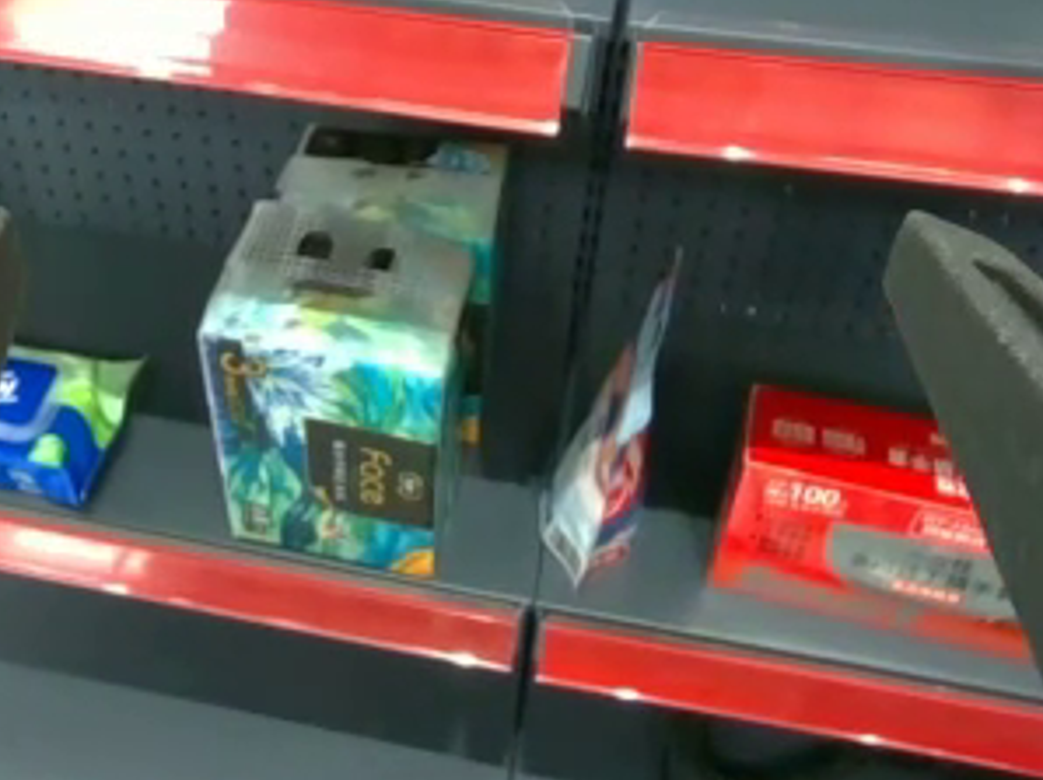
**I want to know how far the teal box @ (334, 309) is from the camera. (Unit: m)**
Roughly 0.615 meters.

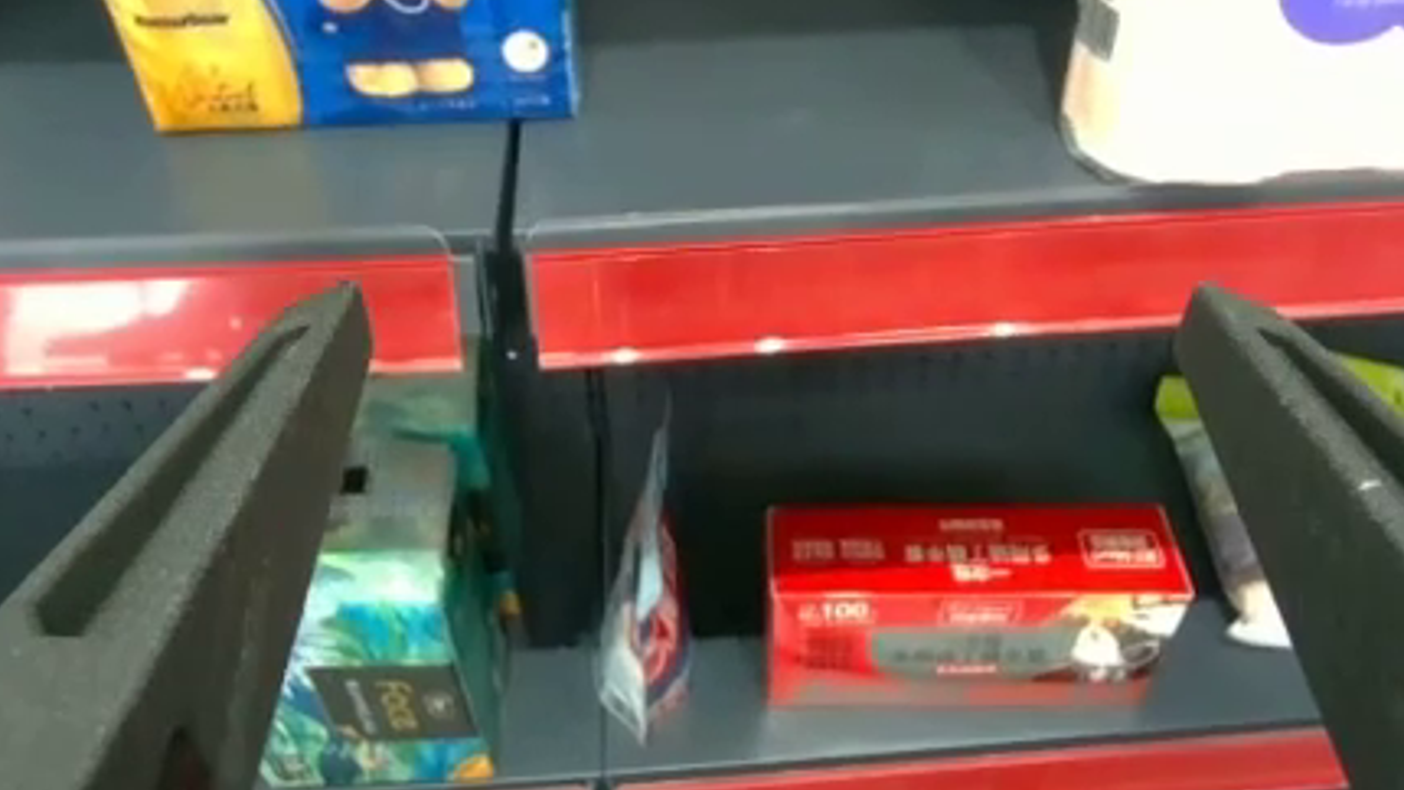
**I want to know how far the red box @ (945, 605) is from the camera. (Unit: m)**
Roughly 0.601 meters.

